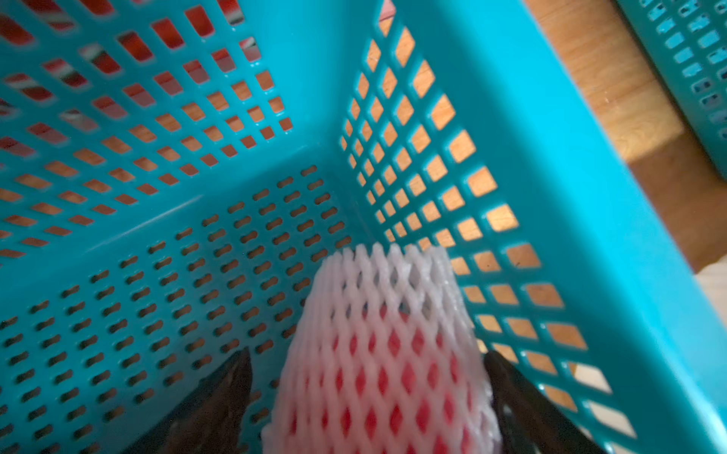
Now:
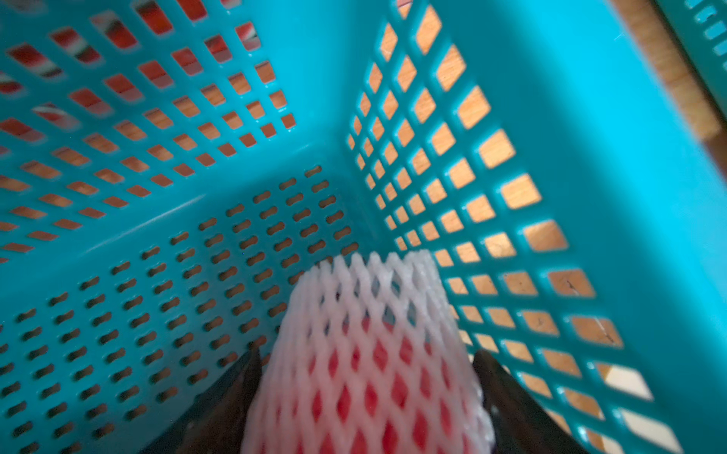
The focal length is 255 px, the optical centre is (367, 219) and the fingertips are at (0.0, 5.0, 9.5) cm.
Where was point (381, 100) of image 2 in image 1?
[369, 105]
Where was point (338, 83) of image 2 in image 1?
[331, 89]
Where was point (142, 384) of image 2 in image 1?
[150, 369]
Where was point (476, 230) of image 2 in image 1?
[451, 217]
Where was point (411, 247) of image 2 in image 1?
[399, 238]
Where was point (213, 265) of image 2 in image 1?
[215, 258]
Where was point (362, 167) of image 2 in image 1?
[354, 166]
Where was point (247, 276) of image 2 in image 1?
[248, 268]
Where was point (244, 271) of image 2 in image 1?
[245, 263]
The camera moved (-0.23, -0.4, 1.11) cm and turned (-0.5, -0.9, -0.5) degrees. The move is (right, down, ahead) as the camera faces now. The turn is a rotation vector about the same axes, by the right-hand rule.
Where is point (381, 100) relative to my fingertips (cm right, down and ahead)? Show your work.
Same point in image 1: (369, 105)
Lens distortion: small
With the camera's turn undone = (369, 105) rotated by (0.5, 0.9, 0.5) degrees = (374, 102)
Shift in x = 374 - 381 = -7 px, too small to triangulate
Depth by eye ≈ 9.5 cm
Right of the camera ≈ 0.5 cm
Down from the camera ≈ -4.2 cm
Offset = (right, down, depth) - fingertips = (0.5, -4.2, 9.5) - (0.0, 5.0, 9.5) = (0.5, -9.2, 0.0) cm
Between the fingers? no
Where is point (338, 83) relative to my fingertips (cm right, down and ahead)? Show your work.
Same point in image 1: (331, 89)
Lens distortion: small
With the camera's turn undone = (331, 89) rotated by (0.5, 0.9, 0.5) degrees = (336, 86)
Shift in y = 86 - 83 = 3 px, too small to triangulate
Depth by eye ≈ 11.1 cm
Right of the camera ≈ -1.3 cm
Down from the camera ≈ -5.6 cm
Offset = (right, down, depth) - fingertips = (-1.3, -5.6, 11.1) - (0.0, 5.0, 9.5) = (-1.3, -10.6, 1.6) cm
Between the fingers? no
